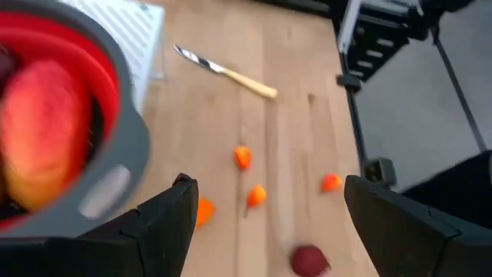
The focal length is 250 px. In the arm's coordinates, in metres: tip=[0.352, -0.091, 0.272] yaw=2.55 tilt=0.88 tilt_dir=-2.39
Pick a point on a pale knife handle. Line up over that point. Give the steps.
Pale knife handle: pixel (267, 91)
Going straight down, the gripper lands at: (203, 247)
Offset right in the picture ≈ 0.094 m
Offset up in the picture ≈ 0.274 m
Picture right, in the arm's axes = (cos(yaw), sin(yaw)) = (cos(2.55), sin(2.55)) = (-0.830, 0.558)
Picture up, in the arm's axes = (-sin(yaw), cos(yaw)) = (-0.558, -0.830)
Move = offset right × picture right + offset up × picture up = 0.094 × (-0.830, 0.558) + 0.274 × (-0.558, -0.830) = (-0.231, -0.175) m
Target = tip + move = (0.352, -0.091) + (-0.231, -0.175) = (0.121, -0.266) m
Distance to move = √((-0.231)² + (-0.175)²) = 0.290 m
Lined up before moving (within 0.02 m)? 0.290 ≥ 0.02, so no
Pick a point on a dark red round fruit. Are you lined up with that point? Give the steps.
Dark red round fruit: pixel (310, 265)
Going straight down, the gripper lands at: (203, 247)
Offset right in the picture ≈ 0.139 m
Offset up in the picture ≈ -0.022 m
Picture right, in the arm's axes = (cos(yaw), sin(yaw)) = (cos(2.55), sin(2.55)) = (-0.830, 0.558)
Picture up, in the arm's axes = (-sin(yaw), cos(yaw)) = (-0.558, -0.830)
Move = offset right × picture right + offset up × picture up = 0.139 × (-0.830, 0.558) + (-0.022) × (-0.558, -0.830) = (-0.103, 0.096) m
Target = tip + move = (0.352, -0.091) + (-0.103, 0.096) = (0.249, 0.005) m
Distance to move = √((-0.103)² + 0.096²) = 0.141 m
Lined up (within 0.02 m)? 0.141 ≥ 0.02, so no
